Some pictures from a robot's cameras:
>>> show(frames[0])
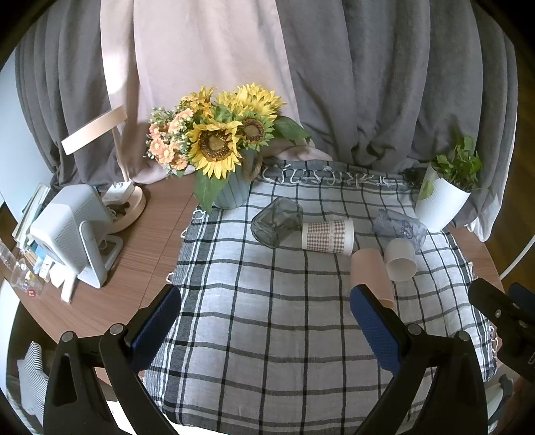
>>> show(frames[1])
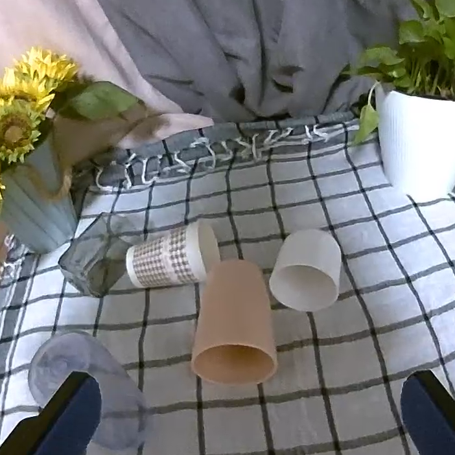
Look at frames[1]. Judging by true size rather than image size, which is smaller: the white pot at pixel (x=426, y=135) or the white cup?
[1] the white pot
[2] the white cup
2
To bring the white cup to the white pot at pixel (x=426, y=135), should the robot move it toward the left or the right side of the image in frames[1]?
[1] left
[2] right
2
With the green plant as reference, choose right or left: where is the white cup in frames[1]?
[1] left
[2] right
1
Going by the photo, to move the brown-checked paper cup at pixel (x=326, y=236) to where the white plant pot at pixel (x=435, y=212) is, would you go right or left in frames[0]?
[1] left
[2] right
2
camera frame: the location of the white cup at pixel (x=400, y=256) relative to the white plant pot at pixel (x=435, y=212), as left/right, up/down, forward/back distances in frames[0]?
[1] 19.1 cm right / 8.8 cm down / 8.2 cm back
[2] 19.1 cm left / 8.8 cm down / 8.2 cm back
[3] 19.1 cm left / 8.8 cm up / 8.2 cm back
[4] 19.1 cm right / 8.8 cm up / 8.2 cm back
2
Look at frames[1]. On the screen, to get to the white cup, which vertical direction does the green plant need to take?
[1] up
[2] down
2
